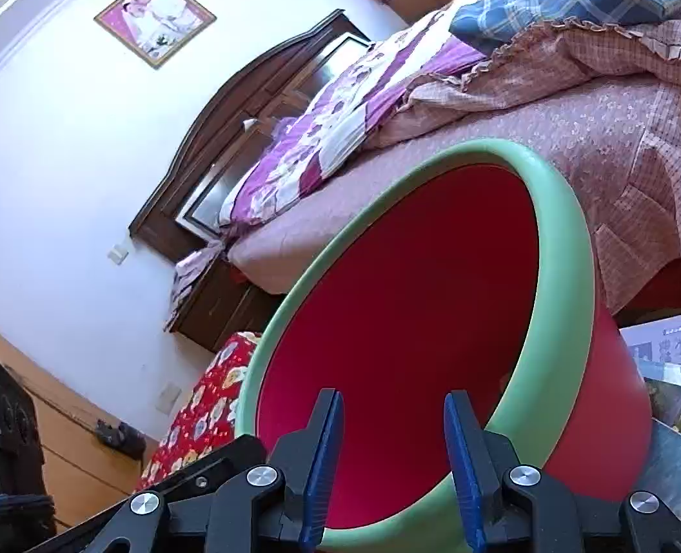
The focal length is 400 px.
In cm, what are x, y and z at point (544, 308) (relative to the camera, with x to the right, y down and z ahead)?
(6.4, 1.0, 11.5)

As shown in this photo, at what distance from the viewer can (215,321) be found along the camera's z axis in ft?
6.051

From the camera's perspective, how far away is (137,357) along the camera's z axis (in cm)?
196.0

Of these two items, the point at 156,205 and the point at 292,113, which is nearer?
the point at 156,205

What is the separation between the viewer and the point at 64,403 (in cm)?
152.5

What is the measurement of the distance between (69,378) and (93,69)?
5.787 feet

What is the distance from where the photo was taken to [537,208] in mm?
137

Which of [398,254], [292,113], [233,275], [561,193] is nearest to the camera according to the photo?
[561,193]

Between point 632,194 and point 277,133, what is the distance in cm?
209.8

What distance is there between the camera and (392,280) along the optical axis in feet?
1.058

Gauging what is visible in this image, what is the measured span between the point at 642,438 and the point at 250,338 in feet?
1.513

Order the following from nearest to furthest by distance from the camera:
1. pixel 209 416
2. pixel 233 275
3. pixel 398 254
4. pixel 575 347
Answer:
1. pixel 575 347
2. pixel 398 254
3. pixel 209 416
4. pixel 233 275

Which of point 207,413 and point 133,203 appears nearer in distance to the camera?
point 207,413

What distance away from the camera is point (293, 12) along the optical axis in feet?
7.914

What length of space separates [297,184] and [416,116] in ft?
2.248

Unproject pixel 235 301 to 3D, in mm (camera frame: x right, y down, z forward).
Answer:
(-509, 115, 1884)

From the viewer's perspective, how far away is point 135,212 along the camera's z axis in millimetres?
1989

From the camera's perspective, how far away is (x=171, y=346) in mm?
2051

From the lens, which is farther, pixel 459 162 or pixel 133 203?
pixel 133 203

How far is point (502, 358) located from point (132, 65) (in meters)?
2.555

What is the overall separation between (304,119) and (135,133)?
1.003m

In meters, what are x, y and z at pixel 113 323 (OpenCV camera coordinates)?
(-1.246, 0.233, 1.915)

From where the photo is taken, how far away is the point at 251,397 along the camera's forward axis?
26.8 centimetres
